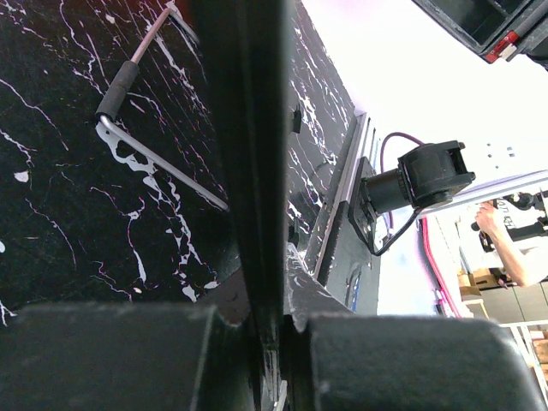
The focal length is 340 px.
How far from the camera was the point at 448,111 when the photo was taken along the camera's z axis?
2.418 ft

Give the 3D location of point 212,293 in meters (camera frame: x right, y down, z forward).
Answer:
(-0.017, 0.023, 0.091)

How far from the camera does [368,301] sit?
438 mm

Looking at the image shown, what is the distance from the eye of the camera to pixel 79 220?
17.0 centimetres

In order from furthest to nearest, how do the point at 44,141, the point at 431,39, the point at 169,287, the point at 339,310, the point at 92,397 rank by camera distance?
the point at 431,39 > the point at 169,287 > the point at 44,141 > the point at 339,310 > the point at 92,397

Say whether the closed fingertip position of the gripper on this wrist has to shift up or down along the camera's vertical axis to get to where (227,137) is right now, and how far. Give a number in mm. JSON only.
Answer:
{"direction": "up", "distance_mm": 28}

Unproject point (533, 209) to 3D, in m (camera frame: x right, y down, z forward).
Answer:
(0.958, 0.003, 1.222)

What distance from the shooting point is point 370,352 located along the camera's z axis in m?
0.035

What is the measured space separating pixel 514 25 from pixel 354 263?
30.4 centimetres

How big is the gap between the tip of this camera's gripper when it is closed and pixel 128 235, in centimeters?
9.2

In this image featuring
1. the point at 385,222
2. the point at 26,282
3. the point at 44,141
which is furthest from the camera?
the point at 385,222

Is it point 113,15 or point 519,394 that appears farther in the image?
point 113,15

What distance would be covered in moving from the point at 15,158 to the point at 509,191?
824mm

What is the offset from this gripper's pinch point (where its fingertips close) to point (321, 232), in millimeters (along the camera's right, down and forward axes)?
(58, 10, 258)

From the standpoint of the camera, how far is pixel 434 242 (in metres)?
0.893

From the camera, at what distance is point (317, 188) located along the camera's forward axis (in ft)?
1.400

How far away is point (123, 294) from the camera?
0.580 feet

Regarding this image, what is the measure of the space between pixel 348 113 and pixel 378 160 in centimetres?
13.1

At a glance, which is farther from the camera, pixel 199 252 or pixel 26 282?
pixel 199 252

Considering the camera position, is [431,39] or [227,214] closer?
[227,214]

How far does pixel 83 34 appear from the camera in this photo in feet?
0.673

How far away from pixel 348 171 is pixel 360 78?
30.7 centimetres

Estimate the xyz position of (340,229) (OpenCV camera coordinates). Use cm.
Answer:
(8.5, 2.7, 43.7)

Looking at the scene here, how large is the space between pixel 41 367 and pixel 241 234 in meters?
0.031

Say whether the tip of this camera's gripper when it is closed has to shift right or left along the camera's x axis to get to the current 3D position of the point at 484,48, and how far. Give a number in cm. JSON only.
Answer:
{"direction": "right", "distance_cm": 14.3}

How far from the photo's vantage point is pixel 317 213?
404 millimetres

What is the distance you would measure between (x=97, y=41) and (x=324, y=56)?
51.1 cm
